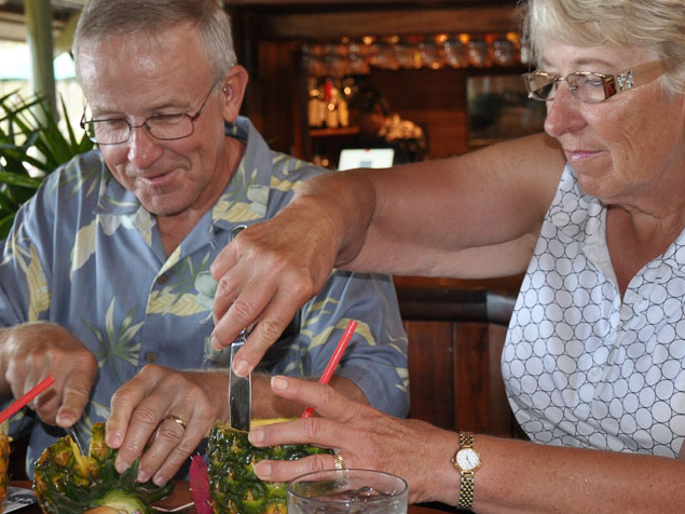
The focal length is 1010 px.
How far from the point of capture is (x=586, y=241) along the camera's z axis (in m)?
1.57

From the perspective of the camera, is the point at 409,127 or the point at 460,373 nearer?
the point at 460,373

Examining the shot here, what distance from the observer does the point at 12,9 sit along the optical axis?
12989mm

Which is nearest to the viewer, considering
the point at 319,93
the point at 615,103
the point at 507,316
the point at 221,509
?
the point at 221,509

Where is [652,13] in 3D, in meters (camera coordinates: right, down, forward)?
(0.41, -0.32, 1.32)

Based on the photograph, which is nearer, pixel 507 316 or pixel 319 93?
pixel 507 316

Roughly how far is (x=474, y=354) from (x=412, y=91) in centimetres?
582

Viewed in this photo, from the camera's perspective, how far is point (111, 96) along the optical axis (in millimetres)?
1649

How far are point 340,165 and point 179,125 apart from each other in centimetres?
454

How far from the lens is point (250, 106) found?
578 centimetres

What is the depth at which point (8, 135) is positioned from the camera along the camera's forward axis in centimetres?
338

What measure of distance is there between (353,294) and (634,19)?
65 centimetres

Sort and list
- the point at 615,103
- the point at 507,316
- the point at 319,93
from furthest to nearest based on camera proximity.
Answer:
the point at 319,93 > the point at 507,316 > the point at 615,103

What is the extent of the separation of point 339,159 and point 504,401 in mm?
4342

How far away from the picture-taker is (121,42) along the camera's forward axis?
1.62 metres

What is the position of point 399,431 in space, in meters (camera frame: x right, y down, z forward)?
(0.06, 0.19, 1.09)

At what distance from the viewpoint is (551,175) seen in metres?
1.69

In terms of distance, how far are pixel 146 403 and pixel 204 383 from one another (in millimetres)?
117

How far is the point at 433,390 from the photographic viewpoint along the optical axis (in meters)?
2.53

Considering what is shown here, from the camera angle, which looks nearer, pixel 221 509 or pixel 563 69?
pixel 221 509

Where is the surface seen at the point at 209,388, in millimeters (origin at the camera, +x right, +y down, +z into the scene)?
(-170, 168, 1310)

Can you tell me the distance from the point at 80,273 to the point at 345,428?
93 cm

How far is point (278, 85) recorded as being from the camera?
6.08 metres
